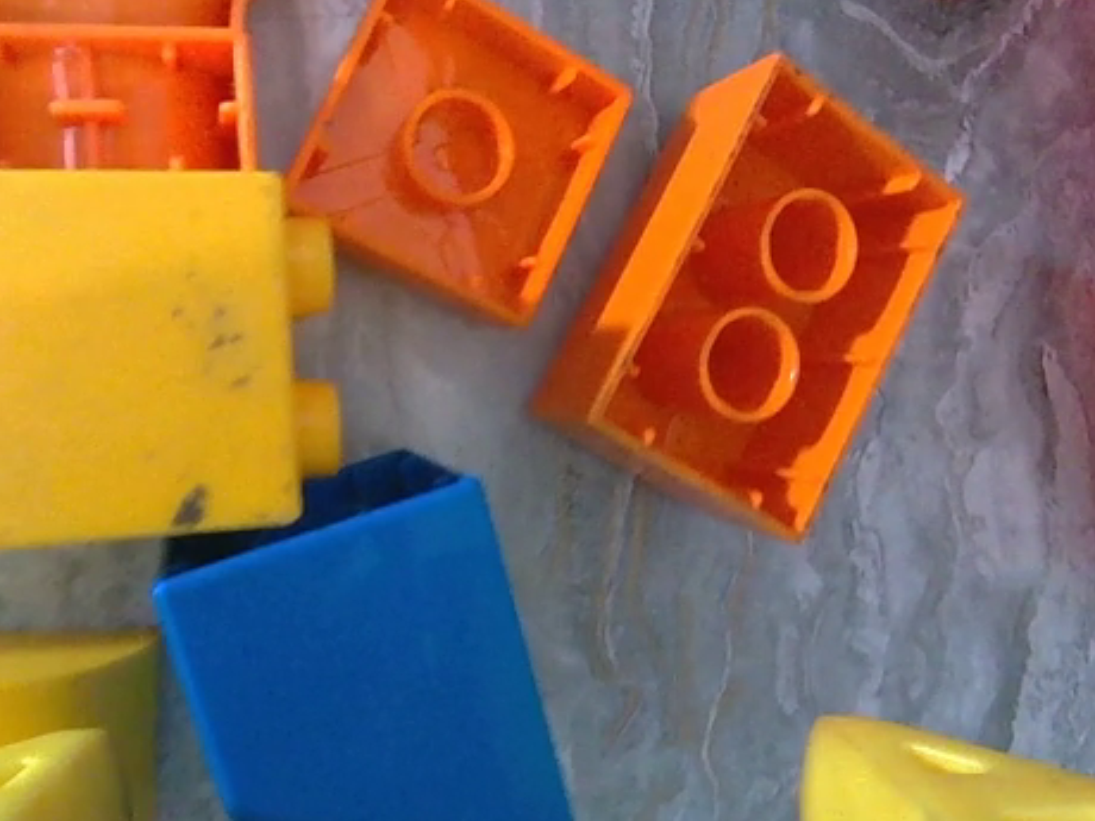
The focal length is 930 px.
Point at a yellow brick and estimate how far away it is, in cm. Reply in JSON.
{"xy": [48, 360], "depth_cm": 7.8}
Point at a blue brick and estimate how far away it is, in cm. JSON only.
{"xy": [358, 727], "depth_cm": 8.7}
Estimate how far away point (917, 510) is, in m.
0.142
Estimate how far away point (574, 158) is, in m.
0.113
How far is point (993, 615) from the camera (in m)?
0.148
